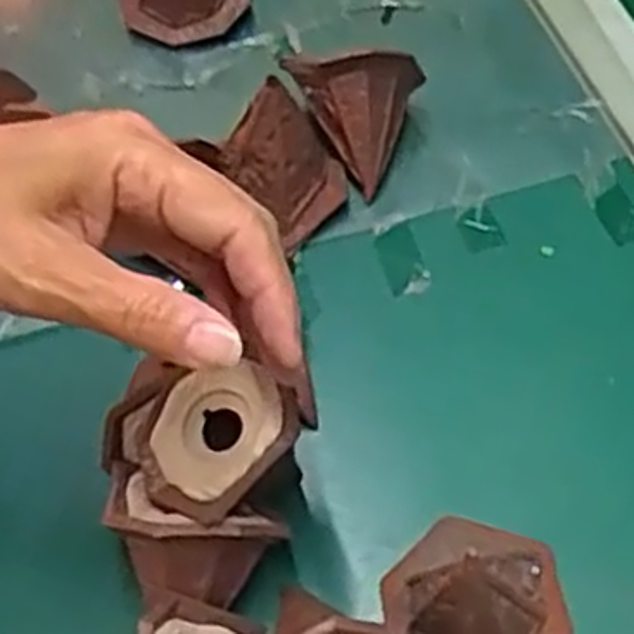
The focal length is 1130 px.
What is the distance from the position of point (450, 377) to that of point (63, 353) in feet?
0.544

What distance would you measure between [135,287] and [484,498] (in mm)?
182

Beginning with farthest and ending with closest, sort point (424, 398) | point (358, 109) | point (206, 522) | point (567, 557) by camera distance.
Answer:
point (358, 109) → point (424, 398) → point (567, 557) → point (206, 522)

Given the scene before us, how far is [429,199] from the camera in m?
0.525

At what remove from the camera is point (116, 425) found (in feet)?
1.380

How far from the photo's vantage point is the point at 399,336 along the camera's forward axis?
0.484 meters

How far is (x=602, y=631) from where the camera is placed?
404 millimetres

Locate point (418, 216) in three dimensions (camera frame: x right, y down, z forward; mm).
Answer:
(47, -46, 520)

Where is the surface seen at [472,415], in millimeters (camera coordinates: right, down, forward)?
(64, 41, 461)

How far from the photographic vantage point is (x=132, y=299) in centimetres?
32.3

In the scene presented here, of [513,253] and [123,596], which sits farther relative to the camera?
[513,253]

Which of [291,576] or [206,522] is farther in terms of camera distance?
[291,576]

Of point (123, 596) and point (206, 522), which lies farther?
point (123, 596)

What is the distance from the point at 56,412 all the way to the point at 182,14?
0.741ft

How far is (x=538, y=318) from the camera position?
19.09 inches

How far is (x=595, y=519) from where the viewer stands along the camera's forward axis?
1.418 ft

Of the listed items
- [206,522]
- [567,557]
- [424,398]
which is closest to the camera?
[206,522]

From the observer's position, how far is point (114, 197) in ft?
1.079

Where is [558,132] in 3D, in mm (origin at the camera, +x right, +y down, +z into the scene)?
(119, -91, 550)

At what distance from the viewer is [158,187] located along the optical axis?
32.8 cm

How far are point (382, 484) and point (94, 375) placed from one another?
133 millimetres

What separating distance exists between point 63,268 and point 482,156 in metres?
0.278

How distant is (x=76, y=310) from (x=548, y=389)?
219mm
